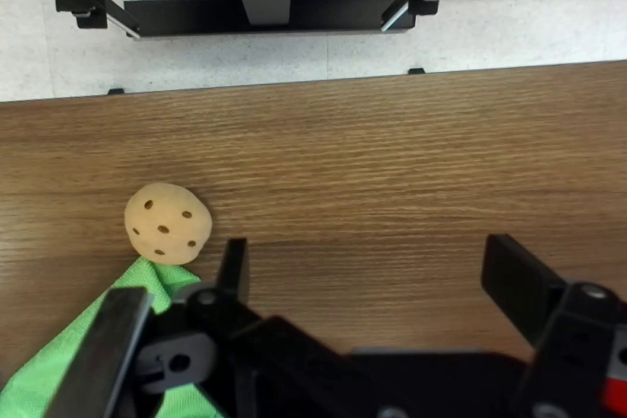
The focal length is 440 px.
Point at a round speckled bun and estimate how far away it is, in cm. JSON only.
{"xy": [166, 215], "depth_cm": 28.3}
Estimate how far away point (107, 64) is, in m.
1.053
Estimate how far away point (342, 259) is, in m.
0.308
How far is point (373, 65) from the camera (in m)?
1.050
